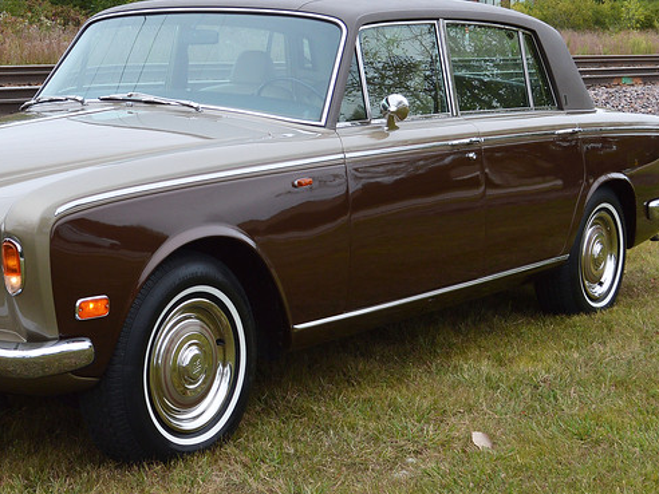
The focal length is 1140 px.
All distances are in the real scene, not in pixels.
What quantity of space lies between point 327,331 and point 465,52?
1.69m

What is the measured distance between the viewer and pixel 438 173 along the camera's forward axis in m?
4.83

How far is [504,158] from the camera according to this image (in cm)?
525

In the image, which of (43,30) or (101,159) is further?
(43,30)

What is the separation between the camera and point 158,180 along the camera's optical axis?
3.63 metres

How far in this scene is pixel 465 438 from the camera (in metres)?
4.22

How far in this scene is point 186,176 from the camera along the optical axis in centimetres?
373

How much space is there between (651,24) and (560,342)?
42.5m

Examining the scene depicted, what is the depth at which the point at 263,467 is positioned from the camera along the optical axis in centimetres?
388

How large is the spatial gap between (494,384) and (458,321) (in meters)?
1.15

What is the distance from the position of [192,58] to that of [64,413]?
158cm

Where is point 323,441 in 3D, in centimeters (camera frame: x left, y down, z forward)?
(3, 69, 414)

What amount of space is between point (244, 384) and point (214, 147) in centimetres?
85

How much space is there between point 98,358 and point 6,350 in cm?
31

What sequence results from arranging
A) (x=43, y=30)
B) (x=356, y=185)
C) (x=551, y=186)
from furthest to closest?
(x=43, y=30) > (x=551, y=186) > (x=356, y=185)

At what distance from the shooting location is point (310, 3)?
478 cm

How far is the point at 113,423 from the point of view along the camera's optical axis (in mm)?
3641

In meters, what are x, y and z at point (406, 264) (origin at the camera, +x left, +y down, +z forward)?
(-0.31, 0.07, 4.71)

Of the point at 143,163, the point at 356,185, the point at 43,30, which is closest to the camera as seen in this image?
the point at 143,163

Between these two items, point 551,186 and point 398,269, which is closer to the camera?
point 398,269

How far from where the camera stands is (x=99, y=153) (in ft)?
12.5

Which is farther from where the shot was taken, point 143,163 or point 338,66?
point 338,66

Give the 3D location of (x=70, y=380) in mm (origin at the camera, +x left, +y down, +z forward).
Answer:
(796, 414, 3466)
